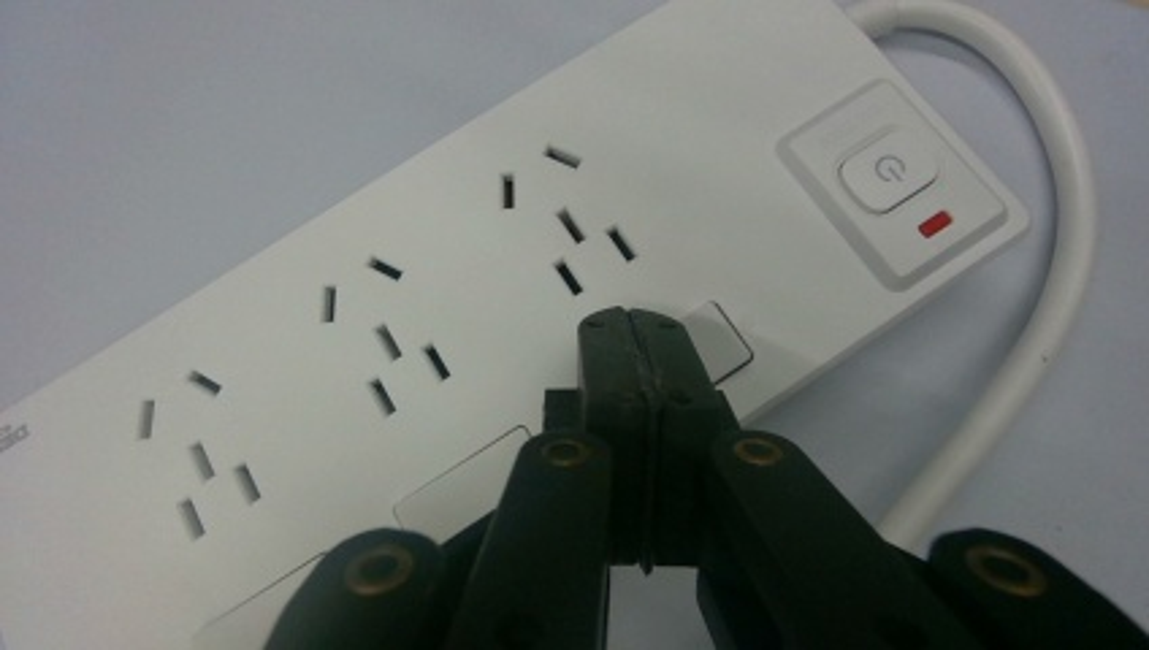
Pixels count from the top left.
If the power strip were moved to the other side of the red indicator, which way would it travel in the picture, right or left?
Right
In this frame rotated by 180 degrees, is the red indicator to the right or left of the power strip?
Left
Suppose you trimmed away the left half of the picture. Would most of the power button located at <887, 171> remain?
Yes
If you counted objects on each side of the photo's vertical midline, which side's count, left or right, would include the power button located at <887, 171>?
Right
